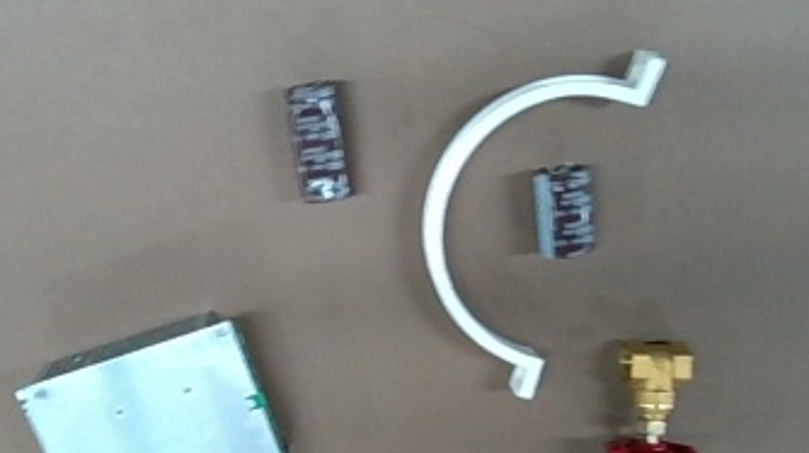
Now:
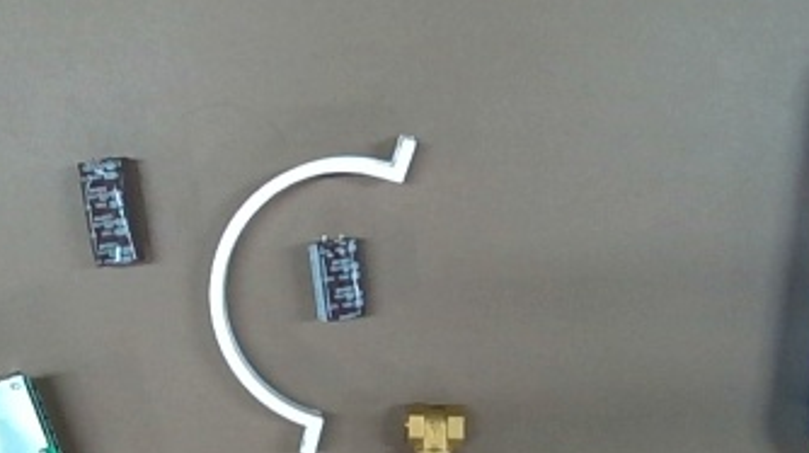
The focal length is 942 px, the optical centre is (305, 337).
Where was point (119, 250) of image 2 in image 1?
[331, 185]
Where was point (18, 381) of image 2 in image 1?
[224, 328]
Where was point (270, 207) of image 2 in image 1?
[494, 134]
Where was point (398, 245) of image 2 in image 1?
[628, 173]
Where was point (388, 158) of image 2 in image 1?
[624, 77]
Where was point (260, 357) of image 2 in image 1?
[474, 294]
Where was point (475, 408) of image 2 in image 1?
[698, 343]
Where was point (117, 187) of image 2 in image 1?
[331, 117]
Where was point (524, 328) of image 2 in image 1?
[757, 258]
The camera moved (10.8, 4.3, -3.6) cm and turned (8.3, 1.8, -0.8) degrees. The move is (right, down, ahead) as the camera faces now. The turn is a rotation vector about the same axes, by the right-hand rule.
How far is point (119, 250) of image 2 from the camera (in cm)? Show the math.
Match in image 1: (331, 185)
Lens distortion: small
Corrected for the turn = (331, 185) rotated by (-8.3, -1.8, 0.8) degrees = (302, 323)
Parallax in x = 302 − 119 = 183 px
Pixels from centre = 302 − 305 = -3 px
Depth = (focal length × move right − pixels from centre × move ahead) / parallax = (942 × 10.8 − (-3) × (-3.6)) / 183 = (10173.6 − 10.8) / 183 = 10162.8 / 183 = 55.5 cm
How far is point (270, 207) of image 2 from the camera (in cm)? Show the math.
Match in image 1: (494, 134)
Lens distortion: small
Corrected for the turn = (494, 134) rotated by (-8.3, -1.8, 0.8) degrees = (462, 277)
Parallax in x = 462 − 270 = 192 px
Pixels from centre = 462 − 305 = 157 px
Depth = (focal length × move right − pixels from centre × move ahead) / parallax = (942 × 10.8 − 157 × (-3.6)) / 192 = (10173.6 − (-565.2)) / 192 = 10738.8 / 192 = 55.9 cm
